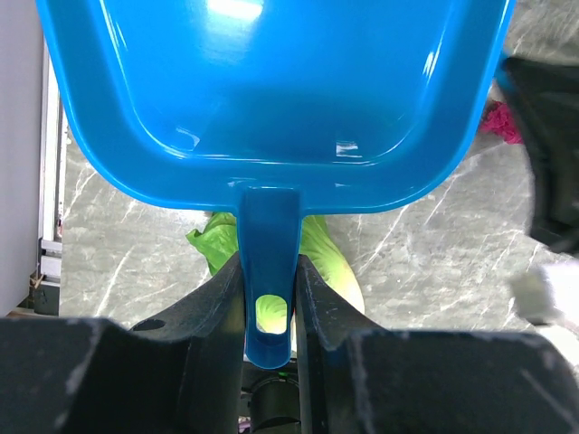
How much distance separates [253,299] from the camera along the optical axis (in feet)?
0.420

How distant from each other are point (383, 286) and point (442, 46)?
325mm

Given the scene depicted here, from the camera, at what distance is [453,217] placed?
1.247 ft

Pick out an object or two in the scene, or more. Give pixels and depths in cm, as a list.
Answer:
- dustpan handle [268, 226]: 11.2 cm

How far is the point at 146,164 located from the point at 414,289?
35.9 cm

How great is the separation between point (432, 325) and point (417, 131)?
0.368 m

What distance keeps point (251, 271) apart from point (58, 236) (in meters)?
0.321

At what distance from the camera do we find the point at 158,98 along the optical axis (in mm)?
113

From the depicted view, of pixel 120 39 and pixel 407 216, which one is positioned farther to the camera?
pixel 407 216

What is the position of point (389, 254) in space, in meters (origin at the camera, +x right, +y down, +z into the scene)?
(0.110, 0.038, 0.386)

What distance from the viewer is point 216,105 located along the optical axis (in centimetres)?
11.4

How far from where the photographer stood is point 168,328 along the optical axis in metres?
0.072

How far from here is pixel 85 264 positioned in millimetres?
356

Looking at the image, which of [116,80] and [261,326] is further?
[261,326]

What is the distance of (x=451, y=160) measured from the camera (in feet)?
0.329

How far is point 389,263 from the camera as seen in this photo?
389mm

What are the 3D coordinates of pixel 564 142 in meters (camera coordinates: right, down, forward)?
(0.165, -0.046, 0.209)

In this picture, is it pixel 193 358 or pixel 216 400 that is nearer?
pixel 193 358
